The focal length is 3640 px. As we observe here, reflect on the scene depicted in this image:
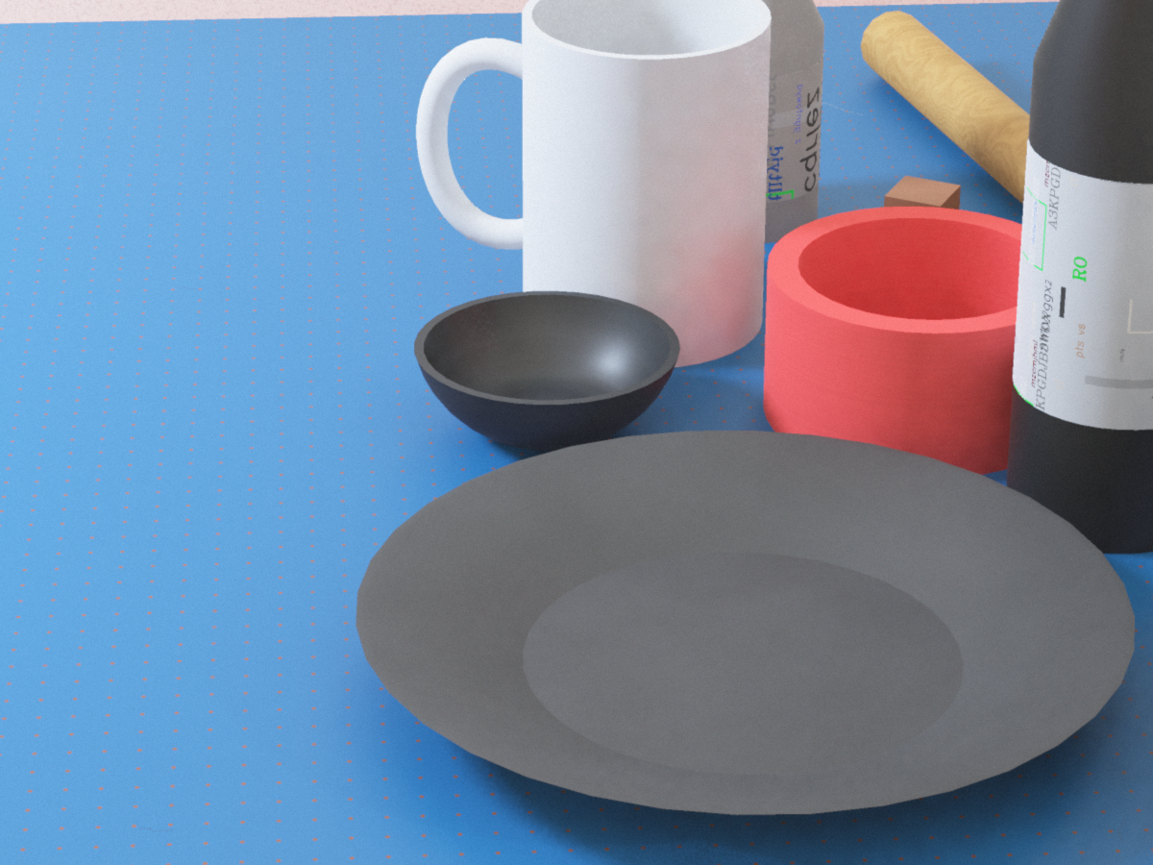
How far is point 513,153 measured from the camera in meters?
1.314

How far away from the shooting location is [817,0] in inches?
62.14

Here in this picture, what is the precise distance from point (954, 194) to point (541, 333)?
174mm

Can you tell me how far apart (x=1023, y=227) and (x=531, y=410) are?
155 millimetres

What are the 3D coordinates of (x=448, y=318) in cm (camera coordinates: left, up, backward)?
(4.0, 3.5, -112.5)

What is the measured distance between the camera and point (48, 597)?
3.347ft

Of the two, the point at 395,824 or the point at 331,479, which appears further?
the point at 331,479

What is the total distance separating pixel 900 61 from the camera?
52.92 inches

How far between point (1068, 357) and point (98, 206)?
39.6 centimetres

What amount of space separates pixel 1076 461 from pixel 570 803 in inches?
7.89

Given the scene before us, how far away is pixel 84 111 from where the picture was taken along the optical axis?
1348 mm

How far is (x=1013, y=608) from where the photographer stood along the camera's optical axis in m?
0.995

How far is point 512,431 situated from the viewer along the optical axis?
1082 mm

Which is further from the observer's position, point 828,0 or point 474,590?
point 828,0

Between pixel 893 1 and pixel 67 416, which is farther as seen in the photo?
pixel 893 1

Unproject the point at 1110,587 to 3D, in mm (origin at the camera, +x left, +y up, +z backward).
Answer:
(-145, -42, -986)

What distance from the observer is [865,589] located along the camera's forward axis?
101.7cm
